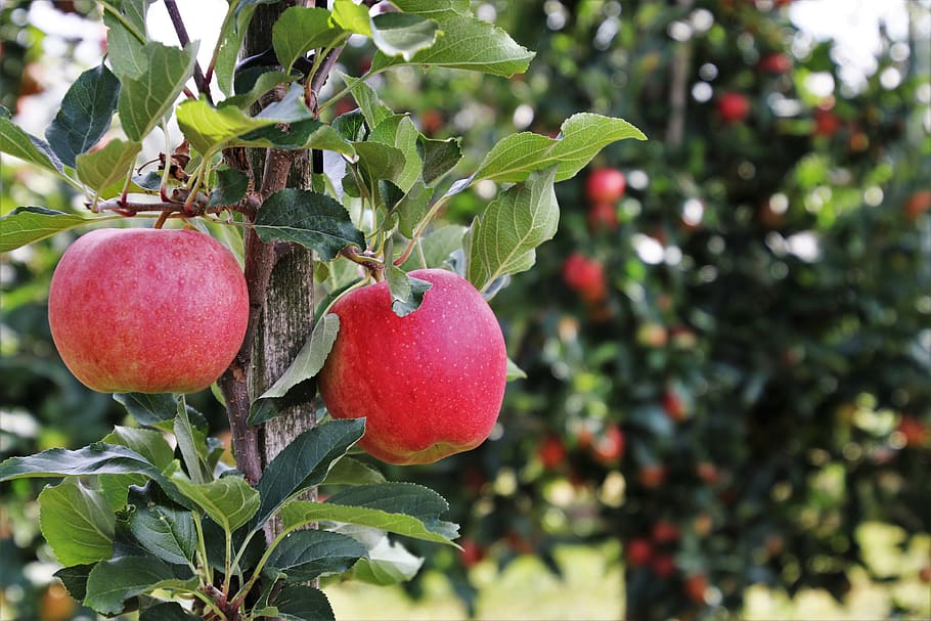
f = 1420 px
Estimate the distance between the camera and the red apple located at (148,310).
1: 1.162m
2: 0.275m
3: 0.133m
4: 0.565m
4: 0.565m
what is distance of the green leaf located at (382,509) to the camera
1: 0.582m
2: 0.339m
1: 0.582m
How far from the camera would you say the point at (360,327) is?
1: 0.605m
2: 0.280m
1: 0.605m
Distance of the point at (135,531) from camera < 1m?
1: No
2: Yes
2: Yes
